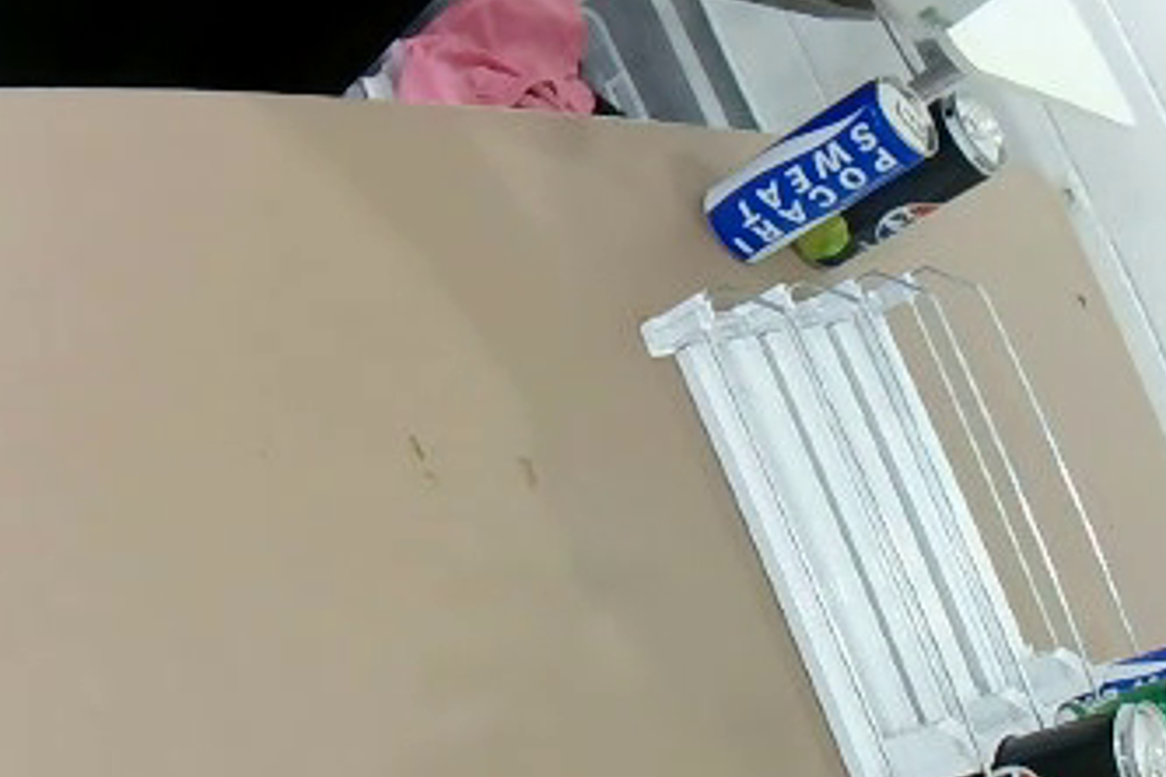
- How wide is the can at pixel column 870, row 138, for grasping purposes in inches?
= 1.9
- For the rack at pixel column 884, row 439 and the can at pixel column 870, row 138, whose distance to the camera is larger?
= rack
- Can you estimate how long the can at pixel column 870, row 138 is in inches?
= 5.5
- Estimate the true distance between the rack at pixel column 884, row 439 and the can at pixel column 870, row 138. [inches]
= 7.4
